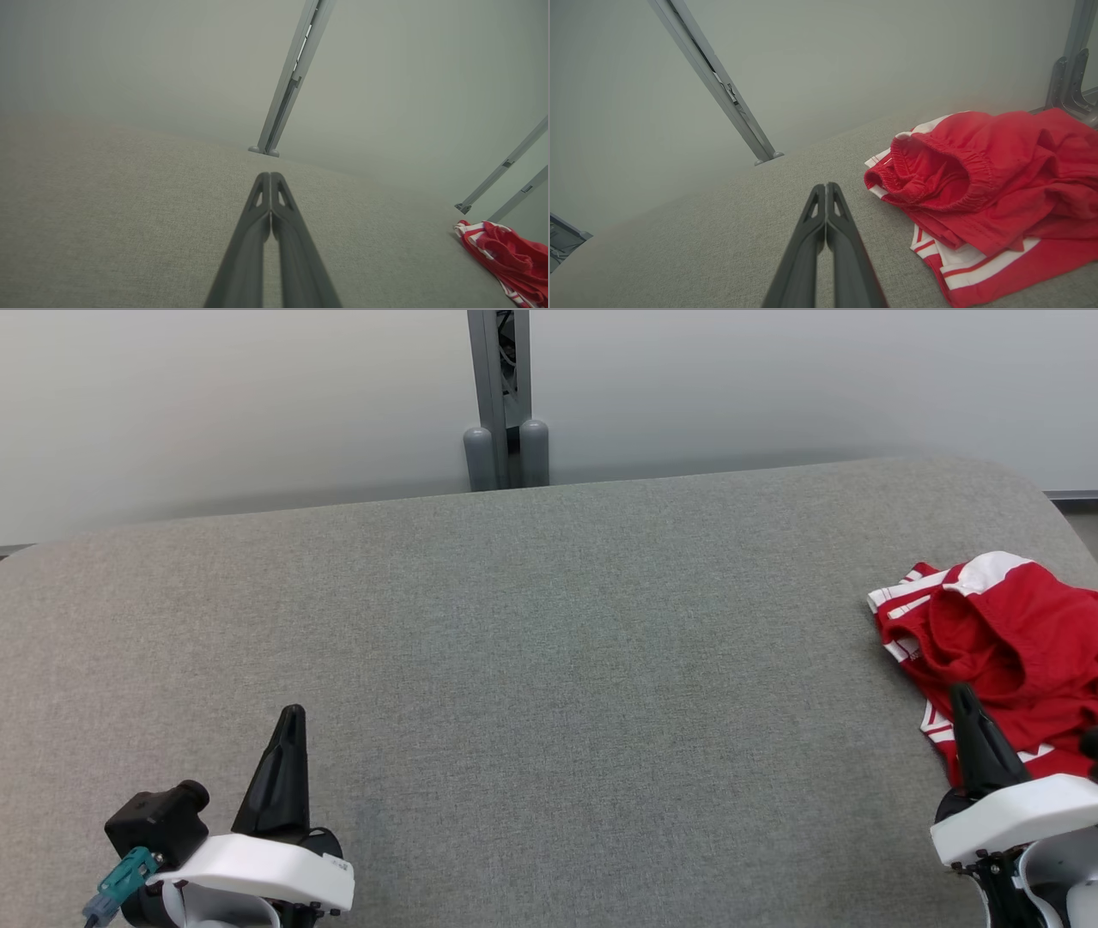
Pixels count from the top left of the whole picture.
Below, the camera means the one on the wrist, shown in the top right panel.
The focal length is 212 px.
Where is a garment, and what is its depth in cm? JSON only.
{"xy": [986, 188], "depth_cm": 15.0}
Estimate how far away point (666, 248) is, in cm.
33.1
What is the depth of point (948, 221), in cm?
17.5
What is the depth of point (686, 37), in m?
0.55
